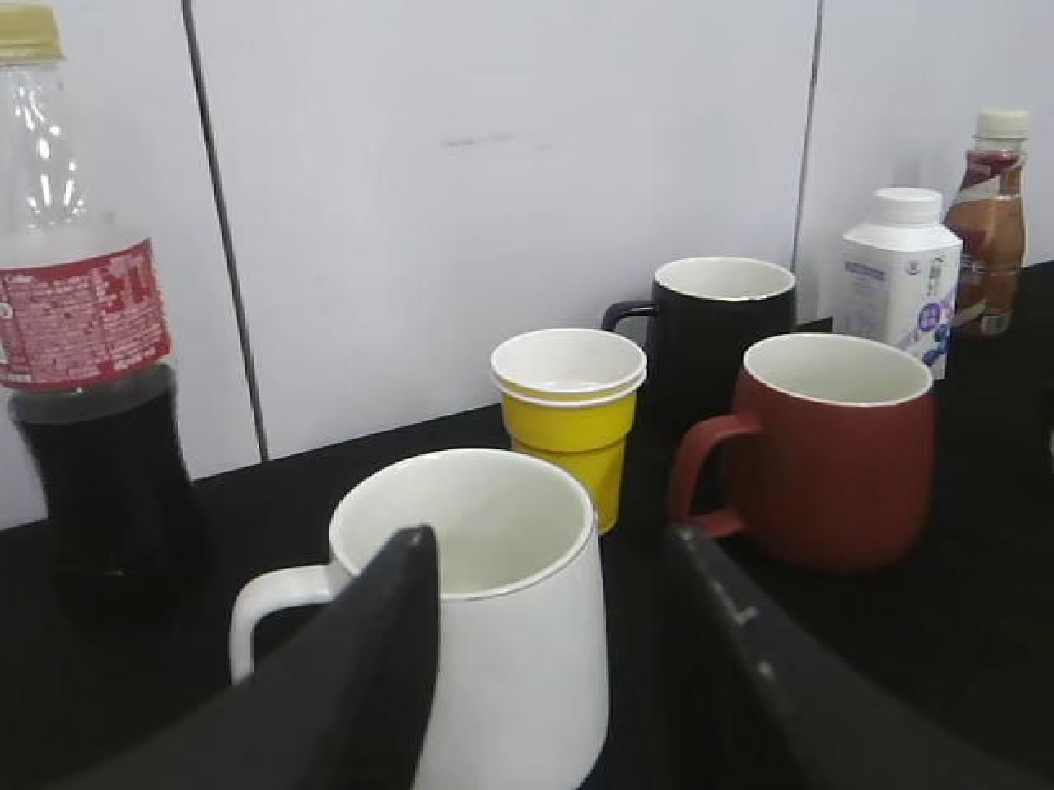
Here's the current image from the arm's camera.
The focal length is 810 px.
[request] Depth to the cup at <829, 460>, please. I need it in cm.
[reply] 34.1
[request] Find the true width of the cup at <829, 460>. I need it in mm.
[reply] 101
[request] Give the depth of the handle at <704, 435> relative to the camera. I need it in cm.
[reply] 35.2
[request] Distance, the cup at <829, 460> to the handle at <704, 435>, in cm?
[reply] 5.2
